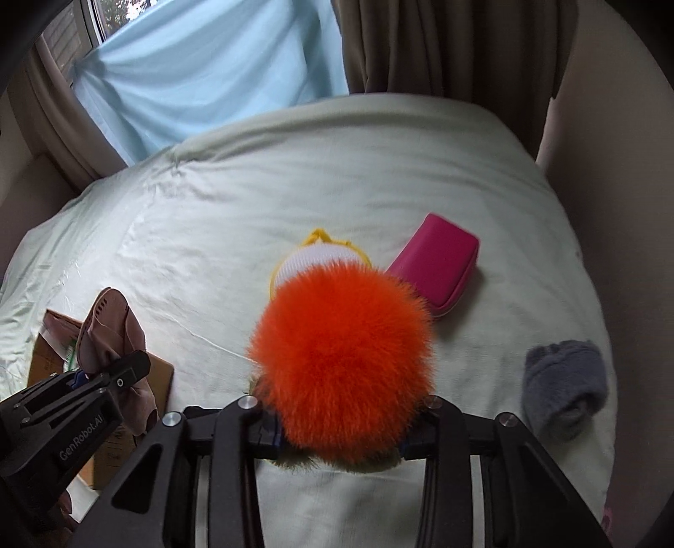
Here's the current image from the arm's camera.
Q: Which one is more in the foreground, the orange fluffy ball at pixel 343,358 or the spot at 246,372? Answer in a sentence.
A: Comparing the orange fluffy ball at pixel 343,358 and the spot at 246,372, the smaller distance from the camera belongs to the orange fluffy ball at pixel 343,358.
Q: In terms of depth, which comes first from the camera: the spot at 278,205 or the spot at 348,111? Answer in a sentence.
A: Of the spot at 278,205 and the spot at 348,111, the lower depth value goes to the spot at 278,205.
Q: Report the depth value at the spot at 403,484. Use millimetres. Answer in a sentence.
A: The range from the camera to the spot at 403,484 is 159 mm.
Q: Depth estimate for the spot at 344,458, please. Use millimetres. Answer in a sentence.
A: The camera is separated from the spot at 344,458 by 66 mm.
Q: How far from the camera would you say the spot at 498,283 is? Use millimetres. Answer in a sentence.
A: The range from the camera to the spot at 498,283 is 231 mm.
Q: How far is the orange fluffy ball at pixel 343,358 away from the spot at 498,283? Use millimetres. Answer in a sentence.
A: Measured point to point, the orange fluffy ball at pixel 343,358 and the spot at 498,283 are 234 mm apart.
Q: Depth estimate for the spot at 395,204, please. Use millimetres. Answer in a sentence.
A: The distance from the camera to the spot at 395,204 is 312 mm.
